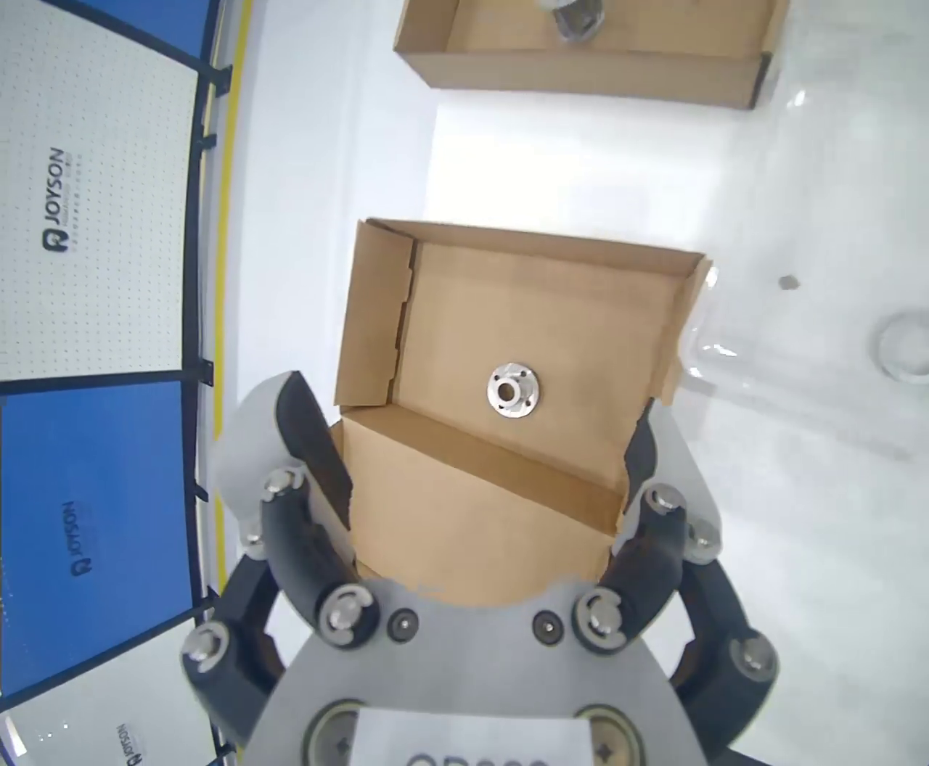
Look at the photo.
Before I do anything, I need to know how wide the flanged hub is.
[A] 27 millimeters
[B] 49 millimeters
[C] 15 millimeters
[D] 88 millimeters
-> [B] 49 millimeters
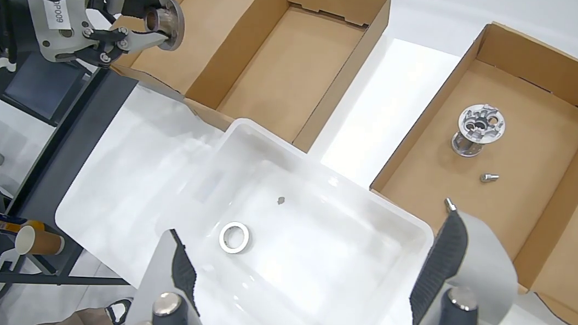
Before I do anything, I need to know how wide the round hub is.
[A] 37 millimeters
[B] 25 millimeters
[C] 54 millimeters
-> [C] 54 millimeters
